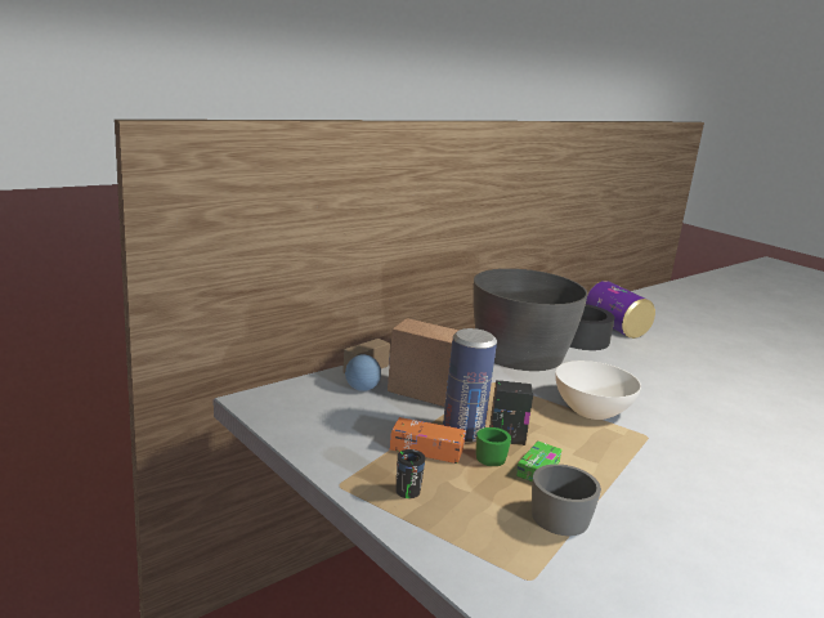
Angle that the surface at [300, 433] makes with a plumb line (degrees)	90 degrees
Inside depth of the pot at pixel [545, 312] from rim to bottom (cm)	11 centimetres
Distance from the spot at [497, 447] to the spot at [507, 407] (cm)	6 centimetres
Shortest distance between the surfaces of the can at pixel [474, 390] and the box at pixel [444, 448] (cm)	1 centimetre
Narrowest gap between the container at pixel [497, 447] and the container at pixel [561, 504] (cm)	7 centimetres
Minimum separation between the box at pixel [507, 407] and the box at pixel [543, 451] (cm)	2 centimetres
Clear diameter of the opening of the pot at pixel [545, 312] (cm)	17 centimetres
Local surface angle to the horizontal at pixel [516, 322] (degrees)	82 degrees
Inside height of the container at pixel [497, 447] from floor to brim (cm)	2 centimetres
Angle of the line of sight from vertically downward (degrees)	70 degrees
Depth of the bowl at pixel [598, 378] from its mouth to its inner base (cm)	4 centimetres
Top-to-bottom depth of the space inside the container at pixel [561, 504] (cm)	4 centimetres
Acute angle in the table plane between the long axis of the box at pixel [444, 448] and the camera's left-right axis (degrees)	14 degrees
